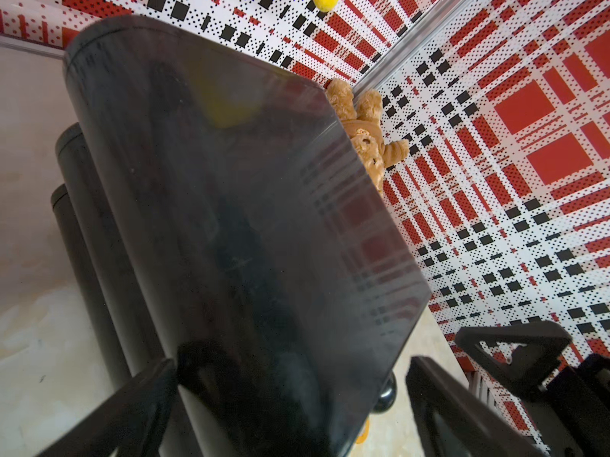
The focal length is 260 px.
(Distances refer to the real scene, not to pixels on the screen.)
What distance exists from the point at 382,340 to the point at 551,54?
66.8 cm

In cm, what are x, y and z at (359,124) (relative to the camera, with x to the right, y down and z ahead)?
(12.6, -22.8, 60.7)

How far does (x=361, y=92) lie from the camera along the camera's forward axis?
2.230 feet

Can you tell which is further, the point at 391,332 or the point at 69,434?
the point at 391,332

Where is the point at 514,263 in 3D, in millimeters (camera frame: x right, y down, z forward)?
(465, 73, 604)

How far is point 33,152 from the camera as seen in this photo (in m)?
0.21

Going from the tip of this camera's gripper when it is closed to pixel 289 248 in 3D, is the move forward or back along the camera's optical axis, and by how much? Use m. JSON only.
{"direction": "forward", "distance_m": 0.026}

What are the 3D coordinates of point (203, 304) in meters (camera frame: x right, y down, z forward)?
(-0.037, 0.026, 0.091)

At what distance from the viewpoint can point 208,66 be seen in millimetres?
135

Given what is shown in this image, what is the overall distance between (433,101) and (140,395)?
735 millimetres

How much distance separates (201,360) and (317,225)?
0.275ft

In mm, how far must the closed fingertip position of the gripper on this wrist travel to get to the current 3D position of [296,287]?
30

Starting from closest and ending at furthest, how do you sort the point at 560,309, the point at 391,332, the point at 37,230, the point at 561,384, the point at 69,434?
the point at 69,434, the point at 391,332, the point at 37,230, the point at 561,384, the point at 560,309

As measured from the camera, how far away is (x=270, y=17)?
0.42m

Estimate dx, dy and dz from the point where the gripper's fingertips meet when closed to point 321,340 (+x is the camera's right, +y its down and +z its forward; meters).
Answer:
(0.012, -0.005, 0.014)

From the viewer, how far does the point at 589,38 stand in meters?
0.48

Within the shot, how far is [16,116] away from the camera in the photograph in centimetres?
21.3

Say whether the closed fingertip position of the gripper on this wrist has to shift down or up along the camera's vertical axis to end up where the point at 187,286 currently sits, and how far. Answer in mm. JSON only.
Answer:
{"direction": "up", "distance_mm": 30}

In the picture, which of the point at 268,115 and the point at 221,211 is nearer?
the point at 221,211

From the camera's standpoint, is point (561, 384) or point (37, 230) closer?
point (37, 230)

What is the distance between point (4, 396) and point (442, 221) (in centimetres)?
75.2

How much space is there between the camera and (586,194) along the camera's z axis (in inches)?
20.48

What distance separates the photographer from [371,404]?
0.11 meters

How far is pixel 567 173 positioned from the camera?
0.53 meters

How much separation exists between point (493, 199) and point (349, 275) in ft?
2.01

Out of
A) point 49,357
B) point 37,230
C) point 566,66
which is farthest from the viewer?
point 566,66

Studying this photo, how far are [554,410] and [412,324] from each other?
0.532 ft
